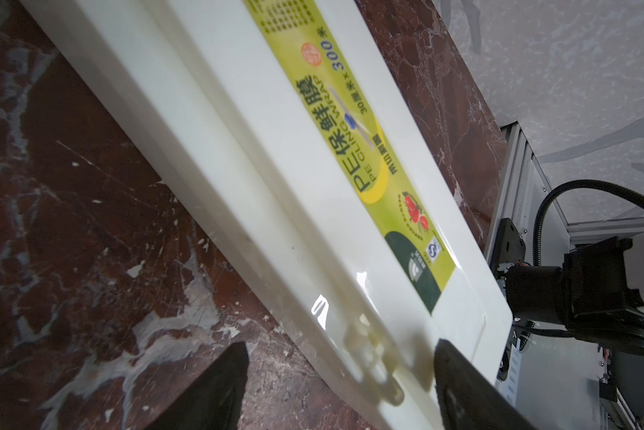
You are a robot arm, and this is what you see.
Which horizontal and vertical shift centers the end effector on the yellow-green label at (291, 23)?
left 1.7 centimeters, then up 10.6 centimeters
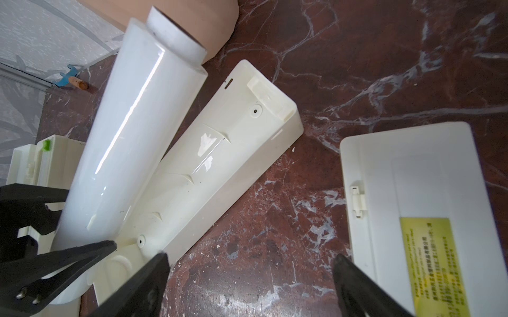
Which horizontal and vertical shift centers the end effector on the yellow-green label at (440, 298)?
right 13.9 centimeters, then down 5.5 centimeters
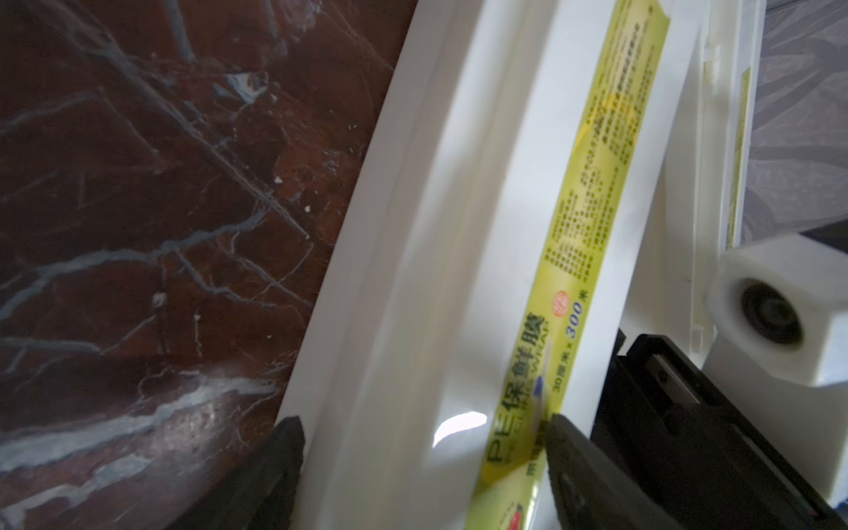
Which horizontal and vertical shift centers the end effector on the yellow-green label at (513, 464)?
right 2.8 centimeters, then down 0.6 centimeters
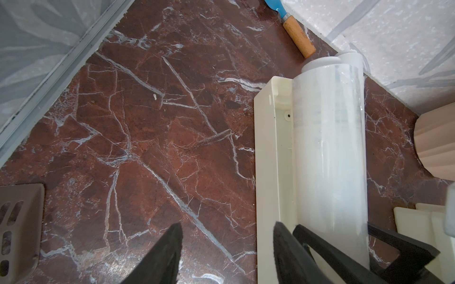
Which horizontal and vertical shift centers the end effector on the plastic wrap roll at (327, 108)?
right 9.9 centimeters, then up 4.5 centimeters
